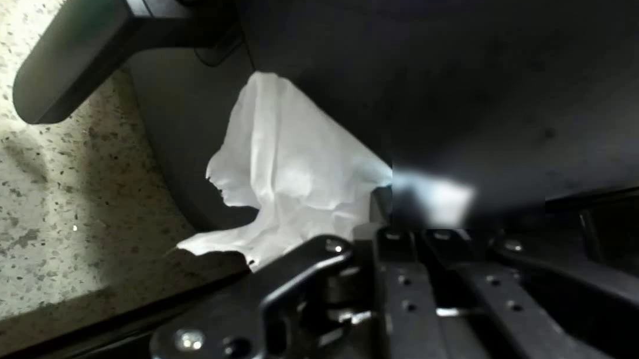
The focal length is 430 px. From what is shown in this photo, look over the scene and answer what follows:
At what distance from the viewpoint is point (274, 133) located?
174 mm

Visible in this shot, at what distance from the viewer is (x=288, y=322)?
0.338 feet

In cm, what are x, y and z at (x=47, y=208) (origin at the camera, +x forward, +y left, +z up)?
(26.2, 16.6, -1.8)

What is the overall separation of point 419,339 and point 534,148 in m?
0.074

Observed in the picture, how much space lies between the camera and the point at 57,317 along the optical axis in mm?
252

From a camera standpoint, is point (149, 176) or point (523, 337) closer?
point (523, 337)

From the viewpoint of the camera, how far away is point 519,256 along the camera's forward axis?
112 millimetres

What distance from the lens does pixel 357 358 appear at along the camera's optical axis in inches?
3.18

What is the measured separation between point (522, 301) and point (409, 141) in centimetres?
7.1

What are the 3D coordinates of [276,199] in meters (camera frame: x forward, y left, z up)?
(0.175, 0.018, -0.008)

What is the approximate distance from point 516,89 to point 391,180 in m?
0.055

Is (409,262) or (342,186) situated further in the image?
(342,186)

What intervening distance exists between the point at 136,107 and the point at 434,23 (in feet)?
0.814

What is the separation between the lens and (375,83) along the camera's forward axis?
14.6 cm

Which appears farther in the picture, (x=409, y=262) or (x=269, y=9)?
(x=269, y=9)

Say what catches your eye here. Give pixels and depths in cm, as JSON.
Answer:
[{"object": "crumpled white napkin", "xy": [291, 169], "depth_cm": 17.1}]

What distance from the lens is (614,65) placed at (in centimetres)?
10.2

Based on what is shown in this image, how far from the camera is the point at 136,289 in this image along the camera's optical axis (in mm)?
281
